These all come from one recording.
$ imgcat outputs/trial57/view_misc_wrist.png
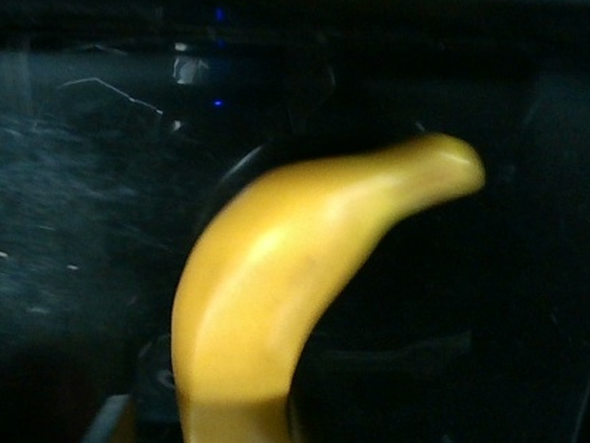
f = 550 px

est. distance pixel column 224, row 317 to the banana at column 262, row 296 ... 12mm
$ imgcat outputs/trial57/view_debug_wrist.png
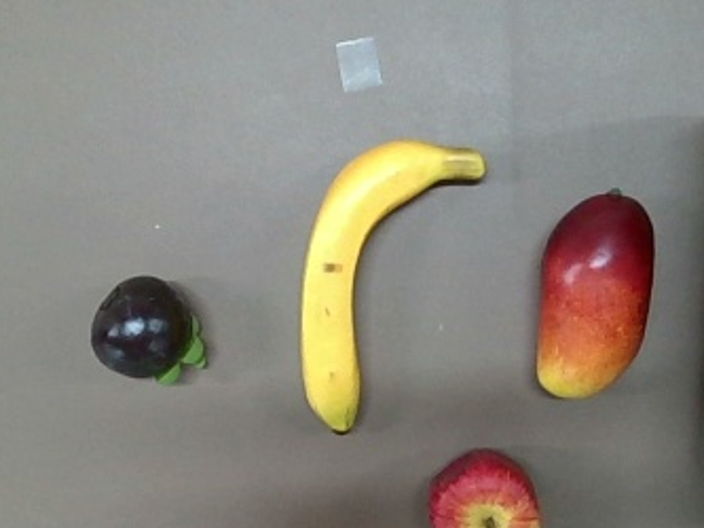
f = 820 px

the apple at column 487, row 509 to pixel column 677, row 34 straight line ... 302mm
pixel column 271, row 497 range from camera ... 536mm
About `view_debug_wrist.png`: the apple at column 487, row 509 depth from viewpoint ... 465mm
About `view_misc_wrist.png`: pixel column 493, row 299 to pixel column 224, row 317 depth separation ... 51mm
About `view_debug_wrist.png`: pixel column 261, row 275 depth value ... 526mm
